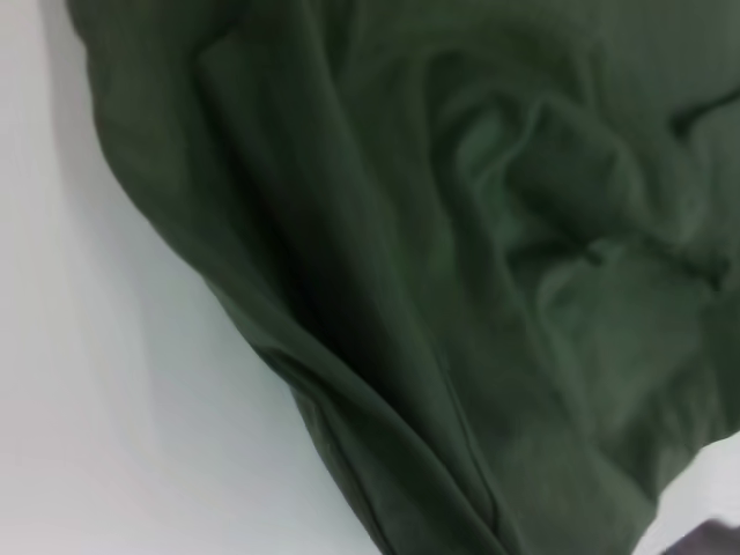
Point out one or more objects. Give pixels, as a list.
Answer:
- shirt (463,290)

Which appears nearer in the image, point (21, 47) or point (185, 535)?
point (21, 47)

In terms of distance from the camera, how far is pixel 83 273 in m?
0.213

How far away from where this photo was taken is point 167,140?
0.737 feet

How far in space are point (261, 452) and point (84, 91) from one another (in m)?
0.135

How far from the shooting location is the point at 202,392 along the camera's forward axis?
0.240 meters

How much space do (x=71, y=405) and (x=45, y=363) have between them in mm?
15

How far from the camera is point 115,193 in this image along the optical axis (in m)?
0.219

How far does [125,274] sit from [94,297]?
0.012m

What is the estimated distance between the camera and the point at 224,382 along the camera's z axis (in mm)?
246

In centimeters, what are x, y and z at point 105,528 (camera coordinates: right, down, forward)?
(-8.0, 7.7, 22.1)

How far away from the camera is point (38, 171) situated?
0.204 metres

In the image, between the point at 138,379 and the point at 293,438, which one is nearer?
the point at 138,379

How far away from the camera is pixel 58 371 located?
210 mm

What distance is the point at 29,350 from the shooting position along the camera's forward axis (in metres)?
0.204

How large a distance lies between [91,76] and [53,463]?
11.5 centimetres

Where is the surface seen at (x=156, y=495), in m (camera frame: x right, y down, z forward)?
(-0.067, 0.070, 0.232)
